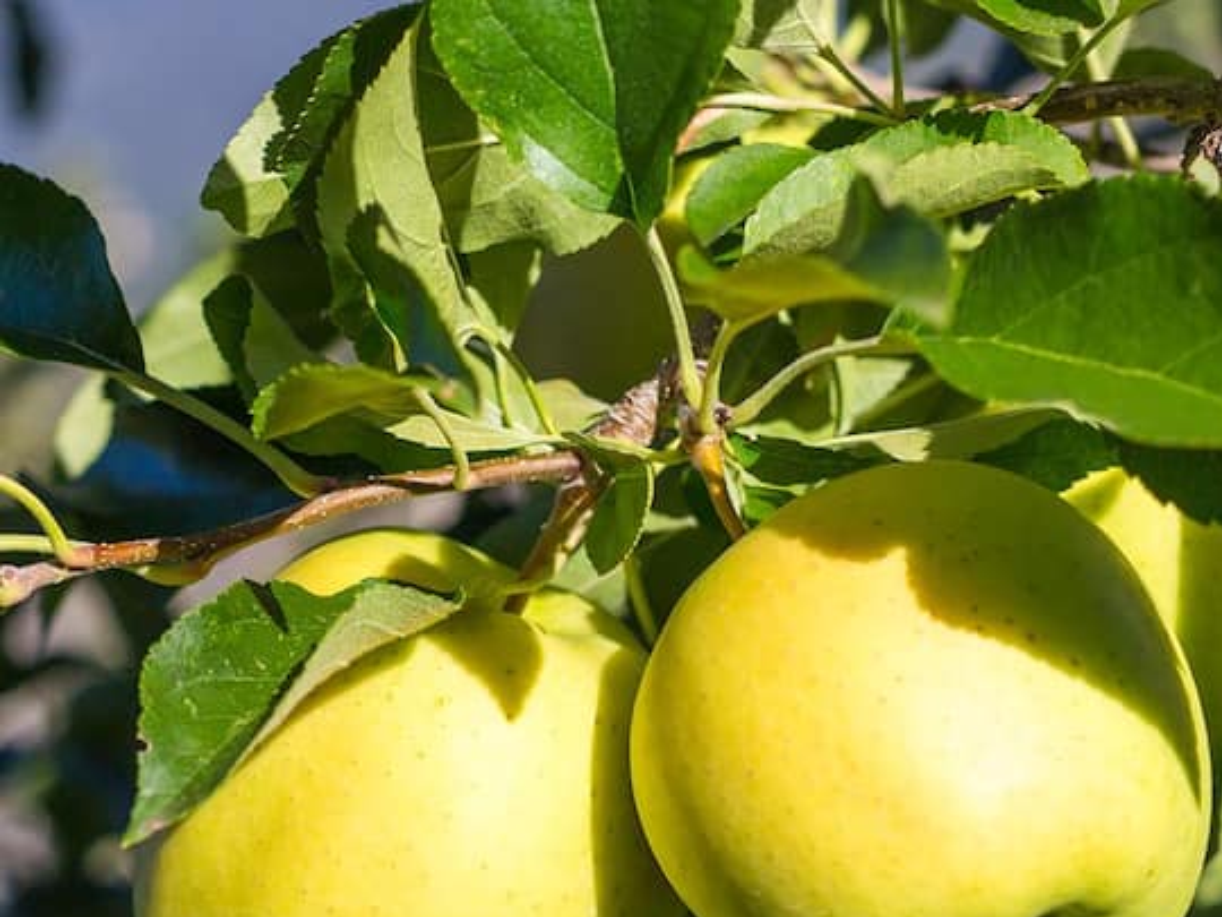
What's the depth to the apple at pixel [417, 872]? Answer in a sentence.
The apple at pixel [417, 872] lies at roughly 400 mm from the camera.
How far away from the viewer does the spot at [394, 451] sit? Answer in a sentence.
From where the picture was taken, the spot at [394, 451] is about 421 mm away.
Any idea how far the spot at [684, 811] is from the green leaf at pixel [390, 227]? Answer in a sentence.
The estimated distance from the green leaf at pixel [390, 227] to the spot at [684, 811] is 81 mm.
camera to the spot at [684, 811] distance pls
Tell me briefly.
The spot at [684, 811] sits 387 mm from the camera.
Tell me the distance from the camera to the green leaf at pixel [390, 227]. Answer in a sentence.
The green leaf at pixel [390, 227] lies at roughly 383 mm from the camera.
